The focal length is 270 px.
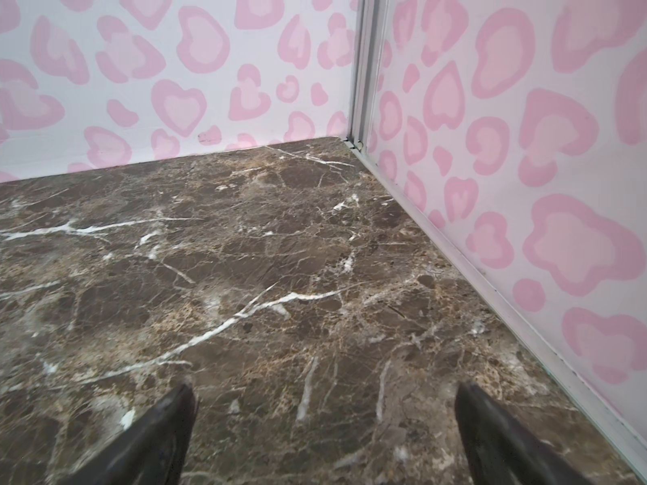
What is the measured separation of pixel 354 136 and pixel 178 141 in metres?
0.302

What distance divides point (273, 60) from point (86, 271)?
1.180 ft

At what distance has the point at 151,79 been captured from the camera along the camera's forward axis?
1.245 ft

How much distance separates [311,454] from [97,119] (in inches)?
18.69

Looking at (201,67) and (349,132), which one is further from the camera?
(349,132)

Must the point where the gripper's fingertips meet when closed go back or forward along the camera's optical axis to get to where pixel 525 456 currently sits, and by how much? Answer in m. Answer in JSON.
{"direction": "back", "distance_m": 0.031}

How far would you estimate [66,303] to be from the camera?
23.6 cm

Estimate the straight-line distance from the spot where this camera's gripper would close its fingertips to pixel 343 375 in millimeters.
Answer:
118

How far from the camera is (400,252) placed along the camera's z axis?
0.956ft

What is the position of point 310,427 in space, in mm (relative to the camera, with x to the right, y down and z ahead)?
(-8, 114, 179)

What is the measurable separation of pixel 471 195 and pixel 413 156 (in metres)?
0.119

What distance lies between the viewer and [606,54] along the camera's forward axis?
0.201 m

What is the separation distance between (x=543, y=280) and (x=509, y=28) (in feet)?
0.763

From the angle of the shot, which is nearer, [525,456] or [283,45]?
[525,456]

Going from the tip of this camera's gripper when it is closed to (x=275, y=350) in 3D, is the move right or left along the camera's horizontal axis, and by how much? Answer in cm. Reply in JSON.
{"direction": "left", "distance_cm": 3.7}

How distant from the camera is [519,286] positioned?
0.300m

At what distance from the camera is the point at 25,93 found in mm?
343

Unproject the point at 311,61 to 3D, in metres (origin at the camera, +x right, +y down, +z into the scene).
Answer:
(-0.020, -0.271, 0.435)

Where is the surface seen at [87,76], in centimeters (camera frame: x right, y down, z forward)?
(-30.8, -20.2, 35.5)

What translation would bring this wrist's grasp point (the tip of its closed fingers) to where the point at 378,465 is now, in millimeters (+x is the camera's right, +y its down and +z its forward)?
(35, 78, 72)

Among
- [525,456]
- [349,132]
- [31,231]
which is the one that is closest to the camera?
[525,456]

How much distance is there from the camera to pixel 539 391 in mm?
200

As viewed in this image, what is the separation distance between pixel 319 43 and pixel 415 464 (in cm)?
49.6

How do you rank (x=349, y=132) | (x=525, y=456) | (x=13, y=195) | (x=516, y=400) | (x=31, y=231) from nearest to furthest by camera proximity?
(x=525, y=456), (x=516, y=400), (x=31, y=231), (x=13, y=195), (x=349, y=132)

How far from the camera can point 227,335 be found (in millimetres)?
221

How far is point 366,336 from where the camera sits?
0.225m

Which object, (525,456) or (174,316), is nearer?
(525,456)
